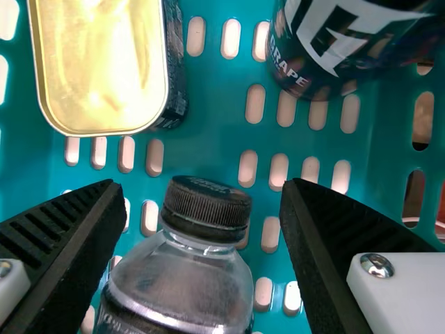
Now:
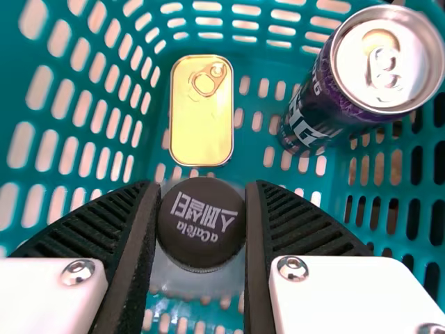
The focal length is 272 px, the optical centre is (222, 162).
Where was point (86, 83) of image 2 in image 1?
out of view
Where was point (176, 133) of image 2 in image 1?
[51, 70]
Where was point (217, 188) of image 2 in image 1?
moved
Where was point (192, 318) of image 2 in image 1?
out of view
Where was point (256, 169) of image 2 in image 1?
[233, 128]
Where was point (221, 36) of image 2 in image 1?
out of view
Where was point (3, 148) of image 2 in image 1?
out of view
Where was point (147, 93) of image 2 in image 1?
out of view
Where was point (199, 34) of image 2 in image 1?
out of view
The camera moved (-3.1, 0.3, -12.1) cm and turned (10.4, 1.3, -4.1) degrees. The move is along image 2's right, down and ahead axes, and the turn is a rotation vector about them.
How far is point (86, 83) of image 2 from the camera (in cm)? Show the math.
In image 1: out of view, so can't triangulate
Estimated depth ~ 18.3 cm
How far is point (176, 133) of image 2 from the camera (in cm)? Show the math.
In image 1: (51, 70)
Lens distortion: small
With the camera's turn undone = (51, 70) rotated by (-10.4, -1.3, 4.1) degrees = (56, 110)
Parallax in x = 56 - 176 = -120 px
Pixels from centre = 56 - 222 = -166 px
Depth = (focal length * move right - pixels from centre * move ahead) / parallax = (272 * (-3.1) - (-166) * (-12.1)) / (-120) = (-843.2 - 2008.6) / (-120) = -2851.8 / (-120) = 23.8 cm
